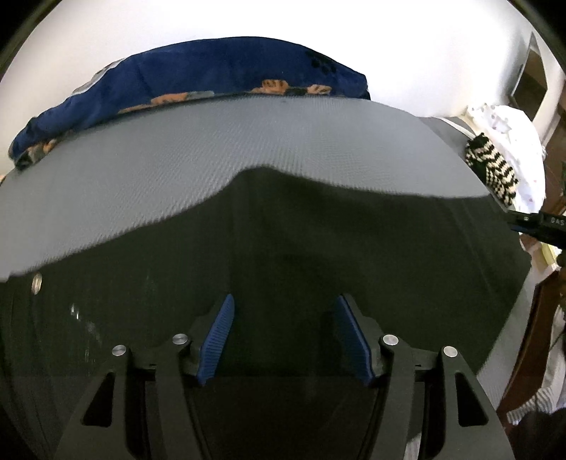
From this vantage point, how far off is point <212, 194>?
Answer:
189 mm
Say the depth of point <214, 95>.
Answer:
301 mm
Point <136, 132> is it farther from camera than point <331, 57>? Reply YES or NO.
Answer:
NO
